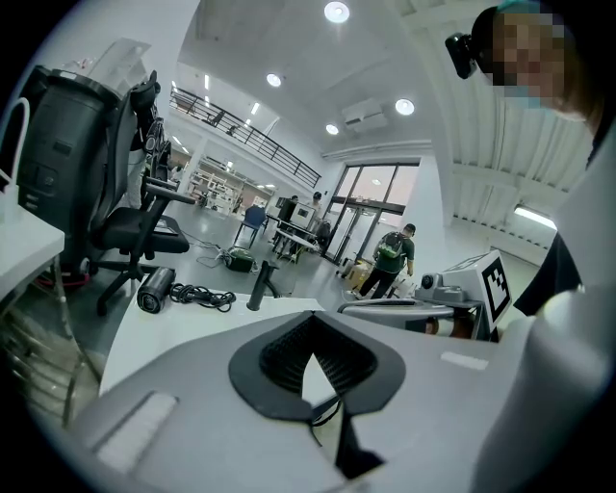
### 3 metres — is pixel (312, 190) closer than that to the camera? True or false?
False.

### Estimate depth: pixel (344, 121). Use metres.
It's roughly 4.182 metres from the lens.

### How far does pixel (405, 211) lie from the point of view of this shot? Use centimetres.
Estimated at 352.2 centimetres.

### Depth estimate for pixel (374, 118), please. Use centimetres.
That's 350.0 centimetres.

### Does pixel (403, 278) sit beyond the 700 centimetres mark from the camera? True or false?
False.

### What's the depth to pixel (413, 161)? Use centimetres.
Around 374.3 centimetres.

